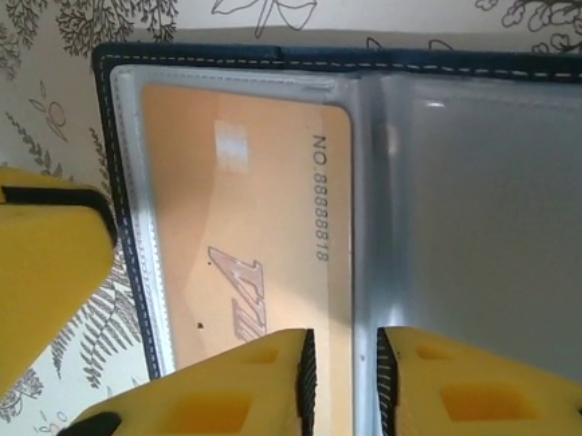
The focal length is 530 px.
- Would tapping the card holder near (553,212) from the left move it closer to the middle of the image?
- No.
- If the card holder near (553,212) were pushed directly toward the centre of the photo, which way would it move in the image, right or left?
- Left.
